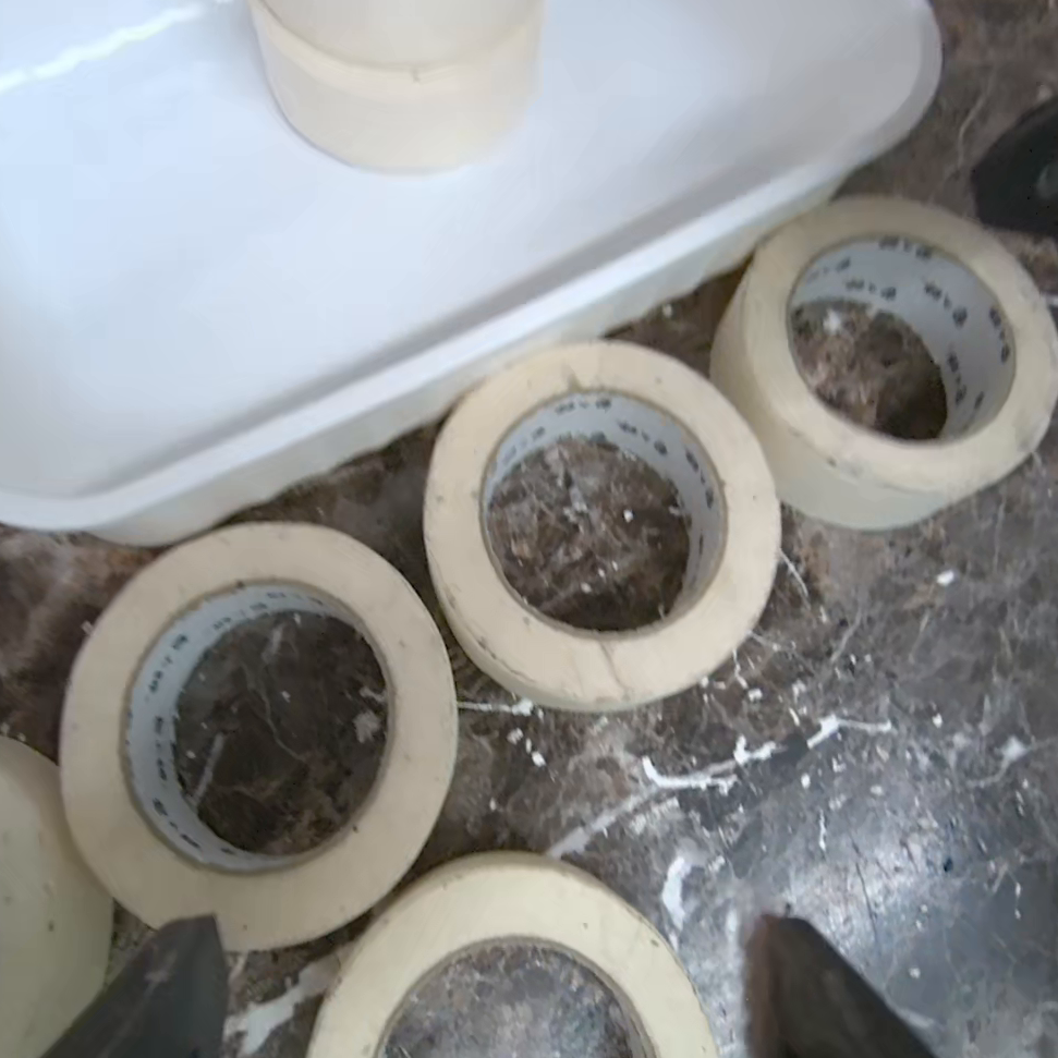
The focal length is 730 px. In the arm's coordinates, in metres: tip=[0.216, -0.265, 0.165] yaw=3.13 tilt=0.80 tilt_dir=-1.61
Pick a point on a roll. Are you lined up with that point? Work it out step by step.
Roll: pixel (618, 396)
Spot straight below the gripper: (471, 874)
Error right in the image ≈ 0.048 m
Error up in the image ≈ 0.142 m
Image right, in the arm's axes = (cos(yaw), sin(yaw)) = (cos(3.13), sin(3.13)) = (-1.000, 0.012)
Image up, in the arm's axes = (-sin(yaw), cos(yaw)) = (-0.012, -1.000)
Move = error right · image right + error up · image up = 0.048 · (-1.000, 0.012) + 0.142 · (-0.012, -1.000) = (-0.050, -0.141) m
New position = tip + move = (0.216, -0.265) + (-0.050, -0.141) = (0.166, -0.406) m
Length of the move = √((-0.050)² + (-0.141)²) = 0.150 m
Lined up (within 0.02 m)? 0.150 ≥ 0.02, so no
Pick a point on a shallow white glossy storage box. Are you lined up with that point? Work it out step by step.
Shallow white glossy storage box: pixel (168, 309)
Spot straight below the gripper: (471, 874)
Error right in the image ≈ -0.121 m
Error up in the image ≈ 0.192 m
Image right, in the arm's axes = (cos(yaw), sin(yaw)) = (cos(3.13), sin(3.13)) = (-1.000, 0.012)
Image up, in the arm's axes = (-sin(yaw), cos(yaw)) = (-0.012, -1.000)
Move = error right · image right + error up · image up = -0.121 · (-1.000, 0.012) + 0.192 · (-0.012, -1.000) = (0.119, -0.193) m
New position = tip + move = (0.216, -0.265) + (0.119, -0.193) = (0.335, -0.458) m
Length of the move = √(0.119² + (-0.193)²) = 0.227 m
Lined up (within 0.02 m)? 0.227 ≥ 0.02, so no
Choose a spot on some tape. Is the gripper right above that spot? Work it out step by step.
Tape: pixel (895, 255)
Spot straight below the gripper: (471, 874)
Error right in the image ≈ 0.159 m
Error up in the image ≈ 0.202 m
Image right, in the arm's axes = (cos(yaw), sin(yaw)) = (cos(3.13), sin(3.13)) = (-1.000, 0.012)
Image up, in the arm's axes = (-sin(yaw), cos(yaw)) = (-0.012, -1.000)
Move = error right · image right + error up · image up = 0.159 · (-1.000, 0.012) + 0.202 · (-0.012, -1.000) = (-0.161, -0.200) m
New position = tip + move = (0.216, -0.265) + (-0.161, -0.200) = (0.055, -0.465) m
Length of the move = √((-0.161)² + (-0.200)²) = 0.257 m
Lined up (within 0.02 m)? 0.257 ≥ 0.02, so no
